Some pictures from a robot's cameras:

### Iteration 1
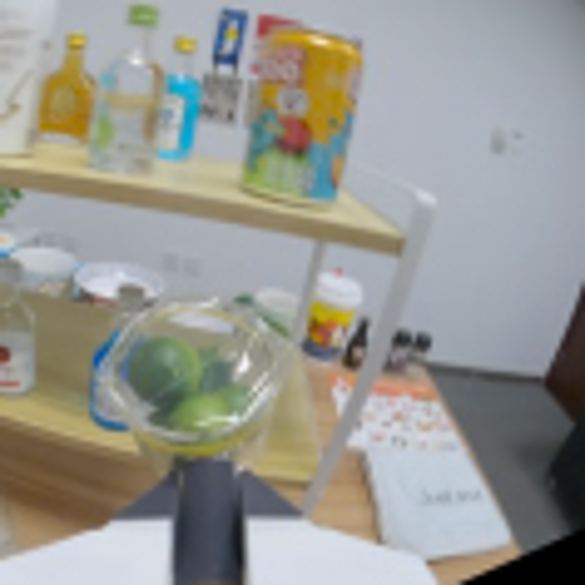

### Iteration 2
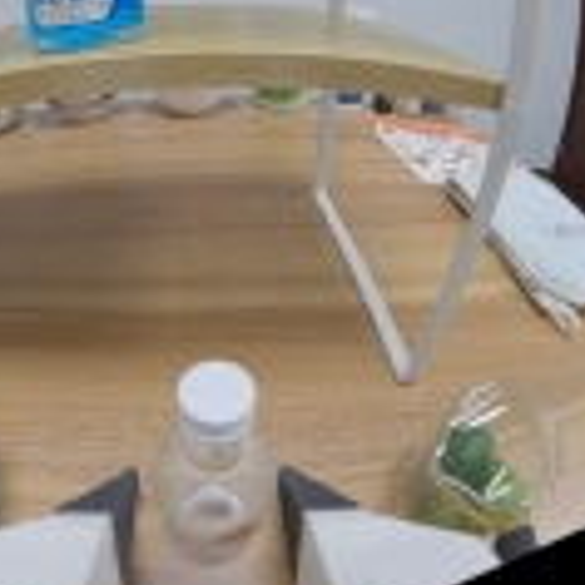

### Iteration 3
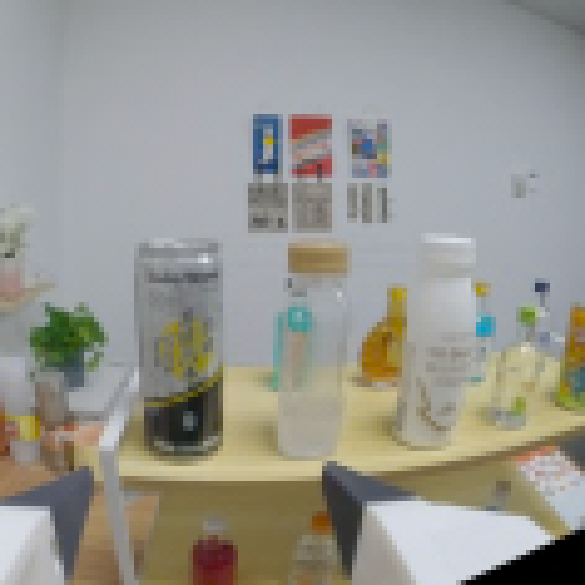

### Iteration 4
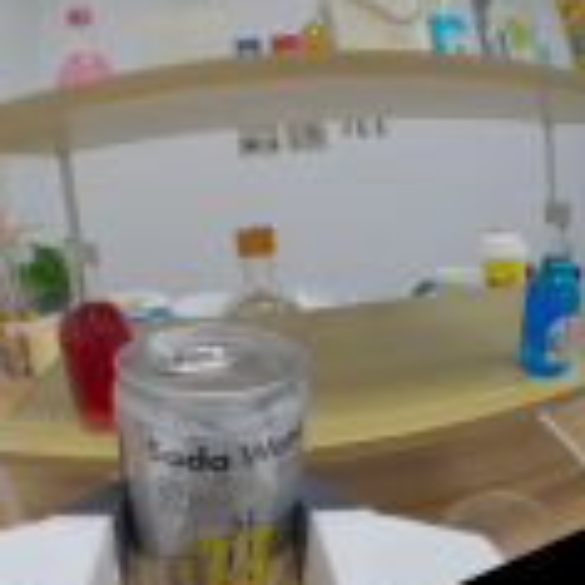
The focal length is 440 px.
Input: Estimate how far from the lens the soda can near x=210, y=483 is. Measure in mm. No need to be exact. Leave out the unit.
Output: 90
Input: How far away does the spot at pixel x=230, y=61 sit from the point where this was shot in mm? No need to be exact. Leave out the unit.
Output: 143
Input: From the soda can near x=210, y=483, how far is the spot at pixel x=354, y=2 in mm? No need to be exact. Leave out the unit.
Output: 189
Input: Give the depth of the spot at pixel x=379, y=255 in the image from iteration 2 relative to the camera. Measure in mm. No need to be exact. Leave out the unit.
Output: 316
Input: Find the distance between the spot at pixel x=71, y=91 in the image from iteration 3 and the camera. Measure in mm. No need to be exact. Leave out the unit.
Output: 1780
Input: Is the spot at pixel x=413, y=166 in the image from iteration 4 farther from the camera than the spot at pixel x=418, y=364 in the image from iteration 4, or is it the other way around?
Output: spot at pixel x=413, y=166 in the image from iteration 4
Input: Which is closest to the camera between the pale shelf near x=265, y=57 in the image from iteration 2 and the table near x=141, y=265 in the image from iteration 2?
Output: pale shelf
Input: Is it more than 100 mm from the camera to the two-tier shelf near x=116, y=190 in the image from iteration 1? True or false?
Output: True.
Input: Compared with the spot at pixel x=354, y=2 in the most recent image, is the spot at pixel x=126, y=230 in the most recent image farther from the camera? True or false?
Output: True.
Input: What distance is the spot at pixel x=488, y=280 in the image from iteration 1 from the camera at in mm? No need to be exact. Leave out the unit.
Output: 2336
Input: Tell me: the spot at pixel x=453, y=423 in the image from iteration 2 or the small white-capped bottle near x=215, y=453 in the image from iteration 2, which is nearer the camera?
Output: small white-capped bottle near x=215, y=453 in the image from iteration 2
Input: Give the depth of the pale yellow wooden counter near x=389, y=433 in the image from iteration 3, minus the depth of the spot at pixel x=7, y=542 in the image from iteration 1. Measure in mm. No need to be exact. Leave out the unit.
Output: 120
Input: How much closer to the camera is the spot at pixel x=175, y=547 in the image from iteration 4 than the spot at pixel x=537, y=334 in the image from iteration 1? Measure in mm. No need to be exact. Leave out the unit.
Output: 2437
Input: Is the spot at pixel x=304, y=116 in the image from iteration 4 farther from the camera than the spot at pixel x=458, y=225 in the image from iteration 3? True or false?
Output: False.
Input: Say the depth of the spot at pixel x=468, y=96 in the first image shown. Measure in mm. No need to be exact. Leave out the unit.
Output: 1949
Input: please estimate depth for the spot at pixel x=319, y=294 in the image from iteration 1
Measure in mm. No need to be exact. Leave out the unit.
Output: 710
